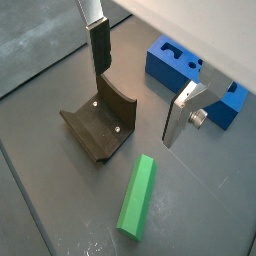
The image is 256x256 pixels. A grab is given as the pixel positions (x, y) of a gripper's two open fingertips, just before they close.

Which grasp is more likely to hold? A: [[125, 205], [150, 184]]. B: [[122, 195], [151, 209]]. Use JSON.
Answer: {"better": "B", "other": "too_narrow"}

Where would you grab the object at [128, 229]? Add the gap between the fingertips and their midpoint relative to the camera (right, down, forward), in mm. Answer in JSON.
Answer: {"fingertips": [[121, 188], [154, 206]], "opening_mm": 62, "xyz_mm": [23, 92, 276]}

